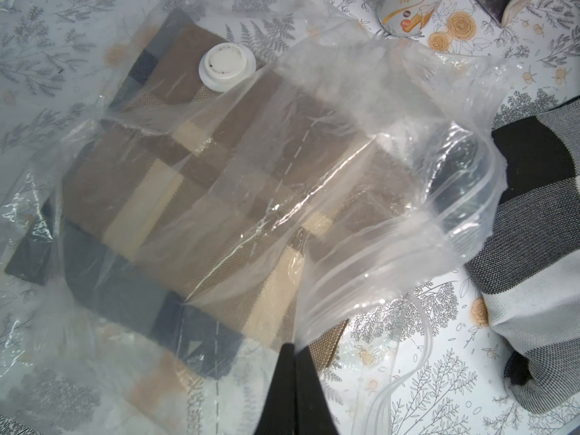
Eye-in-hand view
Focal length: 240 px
Does the spot at pixel [28, 112] lie farther from the camera than the spot at pixel [111, 211]? Reply YES or NO.
Answer: YES
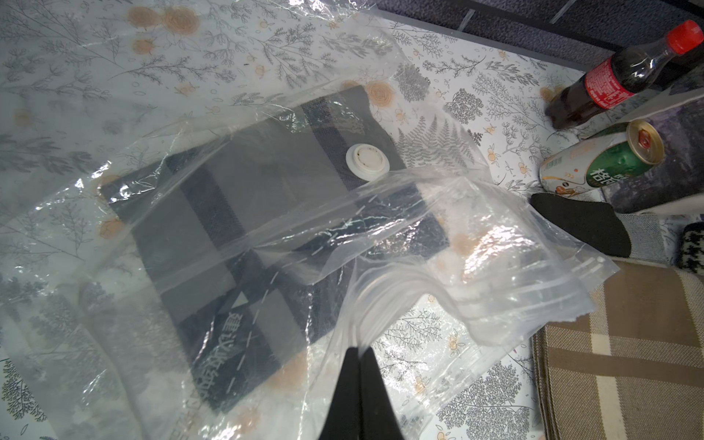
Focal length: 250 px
Does the round white valve cap seen at [368, 162] lie farther from the camera than the spot at pixel [513, 160]? Reply YES or NO.
Answer: NO
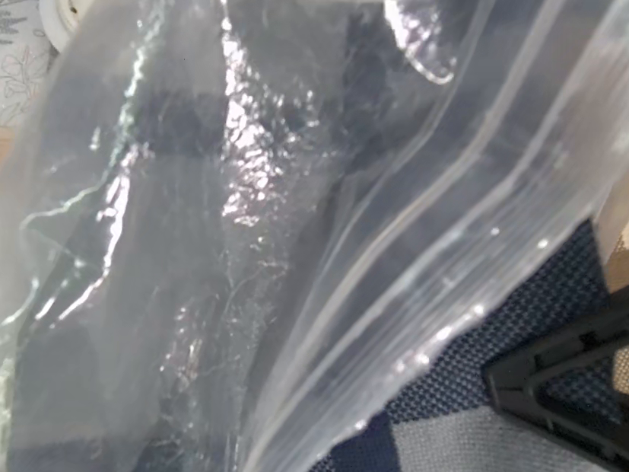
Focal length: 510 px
Does the valve seen at [73, 1] lie farther from the camera than the spot at pixel [505, 387]? Reply YES or NO.
Answer: YES
